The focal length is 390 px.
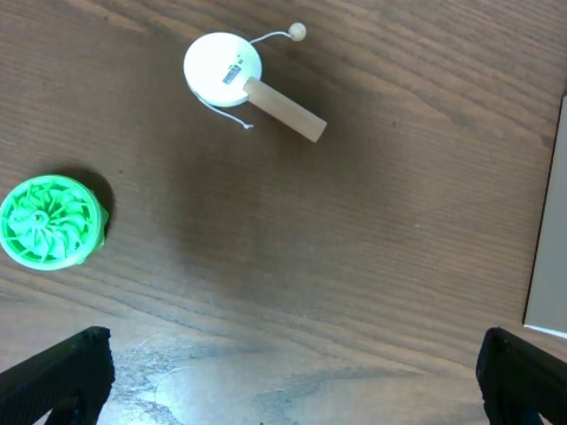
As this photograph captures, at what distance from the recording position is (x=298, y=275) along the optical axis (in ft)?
0.82

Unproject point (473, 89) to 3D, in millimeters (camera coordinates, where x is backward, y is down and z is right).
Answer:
(-289, -94, 145)

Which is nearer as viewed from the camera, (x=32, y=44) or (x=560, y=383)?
(x=560, y=383)

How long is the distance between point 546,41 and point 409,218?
195 mm

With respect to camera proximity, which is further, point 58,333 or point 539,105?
point 539,105

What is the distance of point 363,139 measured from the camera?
10.57 inches

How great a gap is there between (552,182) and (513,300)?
0.09 metres

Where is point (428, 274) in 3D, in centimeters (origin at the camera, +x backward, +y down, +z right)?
(-26.5, 4.3, 10.1)

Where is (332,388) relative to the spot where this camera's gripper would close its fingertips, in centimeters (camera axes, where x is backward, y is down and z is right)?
(-15.0, 7.9, 3.1)

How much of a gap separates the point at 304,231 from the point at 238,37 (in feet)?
0.44

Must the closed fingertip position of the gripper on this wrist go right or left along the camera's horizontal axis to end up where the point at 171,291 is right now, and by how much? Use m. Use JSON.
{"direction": "left", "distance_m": 0.069}

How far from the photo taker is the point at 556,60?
12.03 inches

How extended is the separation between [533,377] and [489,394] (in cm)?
1.9

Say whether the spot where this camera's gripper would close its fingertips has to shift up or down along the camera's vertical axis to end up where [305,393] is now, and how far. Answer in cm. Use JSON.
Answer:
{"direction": "down", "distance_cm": 8.1}

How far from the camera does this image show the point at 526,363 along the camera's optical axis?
7.3 centimetres

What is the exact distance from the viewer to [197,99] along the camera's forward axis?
0.25 metres

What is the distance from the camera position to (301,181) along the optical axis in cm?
25.7

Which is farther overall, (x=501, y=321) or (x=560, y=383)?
(x=501, y=321)

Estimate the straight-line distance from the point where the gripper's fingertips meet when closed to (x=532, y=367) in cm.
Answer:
5.3

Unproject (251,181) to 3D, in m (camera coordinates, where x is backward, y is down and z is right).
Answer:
(-0.252, -0.020, -0.021)

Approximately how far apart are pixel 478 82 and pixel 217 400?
0.959 ft

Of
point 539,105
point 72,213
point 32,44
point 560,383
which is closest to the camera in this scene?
point 560,383

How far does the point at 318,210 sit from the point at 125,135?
13.2 centimetres

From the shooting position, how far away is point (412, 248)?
265 mm

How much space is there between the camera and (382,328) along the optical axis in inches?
10.04

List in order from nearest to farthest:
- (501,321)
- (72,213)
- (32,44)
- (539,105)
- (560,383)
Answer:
1. (560,383)
2. (72,213)
3. (32,44)
4. (501,321)
5. (539,105)

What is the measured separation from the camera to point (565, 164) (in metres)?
0.27
